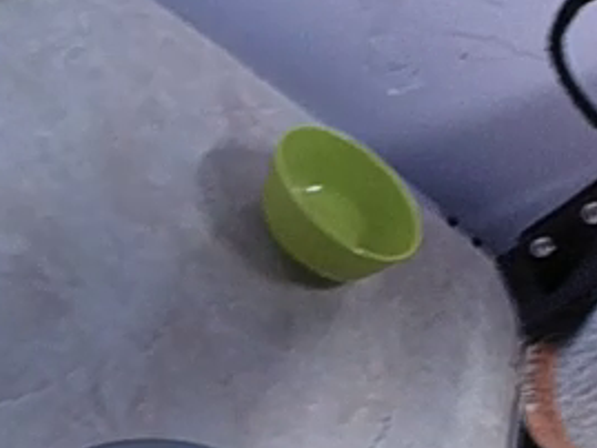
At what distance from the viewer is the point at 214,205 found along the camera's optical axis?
1.644ft

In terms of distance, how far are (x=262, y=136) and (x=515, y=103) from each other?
24.6cm

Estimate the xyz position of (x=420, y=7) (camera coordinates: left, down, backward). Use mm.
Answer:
(-110, -186, -664)

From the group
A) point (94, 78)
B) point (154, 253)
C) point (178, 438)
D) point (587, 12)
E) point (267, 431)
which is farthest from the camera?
point (587, 12)

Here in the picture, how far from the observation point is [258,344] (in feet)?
1.45

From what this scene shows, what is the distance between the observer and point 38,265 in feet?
1.28

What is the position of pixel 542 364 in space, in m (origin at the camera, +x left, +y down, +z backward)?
(-0.065, 0.036, -0.200)

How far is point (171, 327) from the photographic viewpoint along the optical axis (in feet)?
1.36

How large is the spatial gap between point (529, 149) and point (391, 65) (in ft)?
0.48

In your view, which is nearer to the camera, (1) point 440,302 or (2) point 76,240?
(2) point 76,240

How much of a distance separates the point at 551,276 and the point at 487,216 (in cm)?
54.0

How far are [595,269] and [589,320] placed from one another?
0.079ft

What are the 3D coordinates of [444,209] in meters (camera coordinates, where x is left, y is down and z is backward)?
(-0.142, -0.014, -0.755)

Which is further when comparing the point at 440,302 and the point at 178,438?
the point at 440,302

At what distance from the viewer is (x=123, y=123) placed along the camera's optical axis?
19.77 inches

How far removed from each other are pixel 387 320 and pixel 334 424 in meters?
0.11

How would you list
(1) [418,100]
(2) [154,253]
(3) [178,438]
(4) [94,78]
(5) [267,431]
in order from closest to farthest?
(3) [178,438]
(5) [267,431]
(2) [154,253]
(4) [94,78]
(1) [418,100]

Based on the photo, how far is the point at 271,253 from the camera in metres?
0.50

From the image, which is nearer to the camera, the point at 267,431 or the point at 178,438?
the point at 178,438

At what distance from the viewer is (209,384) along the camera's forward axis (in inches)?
15.88

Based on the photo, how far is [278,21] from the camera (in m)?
0.71

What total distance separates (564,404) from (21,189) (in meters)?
0.33

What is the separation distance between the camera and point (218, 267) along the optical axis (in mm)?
466
